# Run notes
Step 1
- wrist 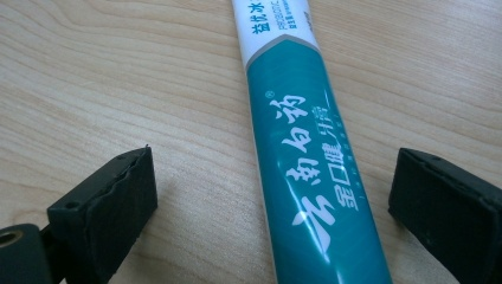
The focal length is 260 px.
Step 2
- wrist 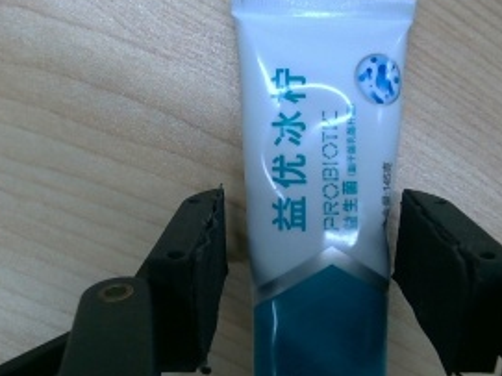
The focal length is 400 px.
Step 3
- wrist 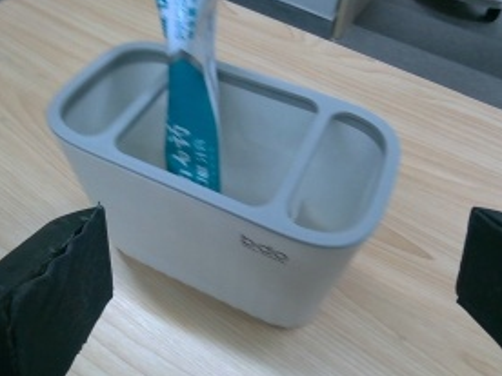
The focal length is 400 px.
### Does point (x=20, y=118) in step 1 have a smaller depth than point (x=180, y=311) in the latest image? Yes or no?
Yes.

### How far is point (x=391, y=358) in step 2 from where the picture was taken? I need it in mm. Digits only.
115

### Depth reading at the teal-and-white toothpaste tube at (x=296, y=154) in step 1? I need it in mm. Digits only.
82

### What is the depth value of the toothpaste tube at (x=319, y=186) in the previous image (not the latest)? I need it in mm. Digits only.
94

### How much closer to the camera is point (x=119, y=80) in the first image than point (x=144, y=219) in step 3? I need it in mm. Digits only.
64

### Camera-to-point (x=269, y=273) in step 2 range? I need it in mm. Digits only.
82

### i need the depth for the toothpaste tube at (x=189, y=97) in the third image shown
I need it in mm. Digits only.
171

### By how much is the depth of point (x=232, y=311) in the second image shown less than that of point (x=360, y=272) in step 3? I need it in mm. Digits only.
143

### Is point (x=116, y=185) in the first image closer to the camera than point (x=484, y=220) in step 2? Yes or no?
Yes.

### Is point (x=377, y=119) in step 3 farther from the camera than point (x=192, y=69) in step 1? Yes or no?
Yes.

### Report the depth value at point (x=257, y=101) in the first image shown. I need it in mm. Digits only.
100

